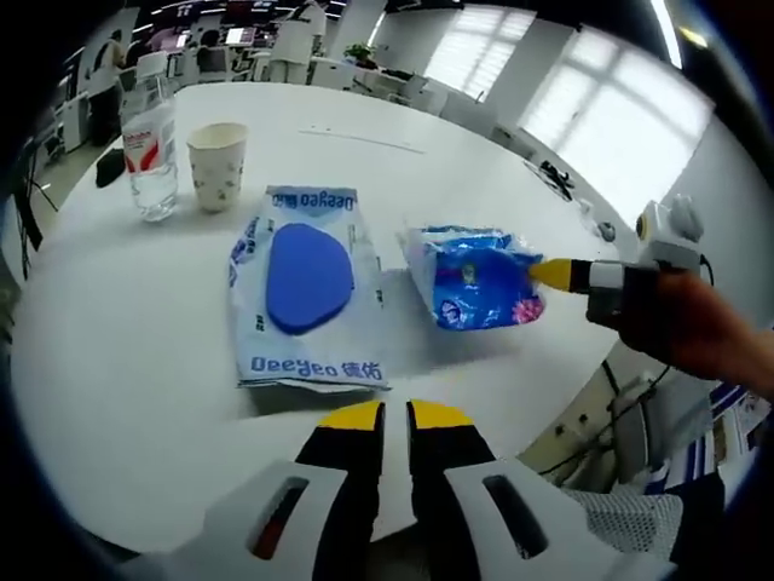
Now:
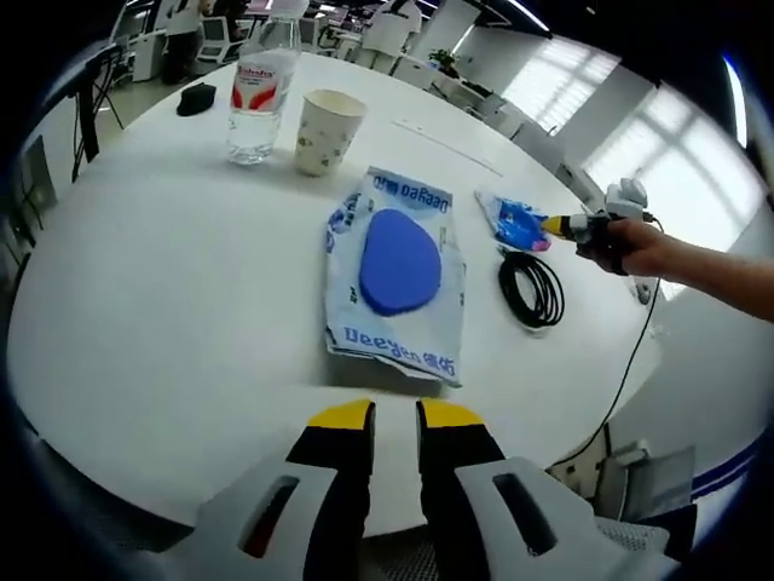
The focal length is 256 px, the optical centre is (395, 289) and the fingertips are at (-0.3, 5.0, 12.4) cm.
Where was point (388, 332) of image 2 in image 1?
[300, 351]
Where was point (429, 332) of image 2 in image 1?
[347, 339]
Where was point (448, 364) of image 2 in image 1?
[373, 369]
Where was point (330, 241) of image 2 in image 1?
[232, 274]
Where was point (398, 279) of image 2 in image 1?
[306, 292]
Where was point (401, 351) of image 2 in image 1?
[311, 369]
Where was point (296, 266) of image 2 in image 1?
[209, 308]
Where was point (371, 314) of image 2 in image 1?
[282, 336]
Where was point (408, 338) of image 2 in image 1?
[323, 352]
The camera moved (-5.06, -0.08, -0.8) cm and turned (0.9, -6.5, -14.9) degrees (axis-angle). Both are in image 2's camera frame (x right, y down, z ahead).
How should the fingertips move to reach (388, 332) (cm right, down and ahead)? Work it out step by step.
Match in image 1: (300, 351)
Lens distortion: too large to triangulate
Estimated depth ≈ 17.8 cm
Right of the camera = (x - centre x) × depth / focal length = (388 - 395) × 17.8 / 256 = -0.5 cm
Down from the camera = (y - centre y) × depth / focal length = (332 - 289) × 17.8 / 256 = 3.0 cm
Offset = (right, down, depth) - fingertips = (-0.5, 3.0, 17.8) - (-0.3, 5.0, 12.4) = (-0.2, -2.0, 5.4) cm
Between the fingers? no
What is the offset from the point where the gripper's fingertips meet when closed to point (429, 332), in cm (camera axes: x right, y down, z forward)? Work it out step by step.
Match in image 1: (347, 339)
Lens distortion: small
Corrected for the turn = (347, 339) rotated by (-0.9, 6.5, 14.9) degrees = (365, 332)
Parallax in x = 365 - 429 = -64 px
Pixels from centre = 365 - 395 = -30 px
Depth = (focal length × move right - pixels from centre × move ahead) / parallax = (256 × (-5.06) - (-30) × (-0.8)) / (-64) = (-1295.36 - 24) / (-64) = -1319.36 / (-64) = 20.6 cm
Right of the camera = (x - centre x) × depth / focal length = (429 - 395) × 20.6 / 256 = 2.7 cm
Down from the camera = (y - centre y) × depth / focal length = (332 - 289) × 20.6 / 256 = 3.5 cm
Offset = (right, down, depth) - fingertips = (2.7, 3.5, 20.6) - (-0.3, 5.0, 12.4) = (3.0, -1.5, 8.2) cm
Between the fingers? no
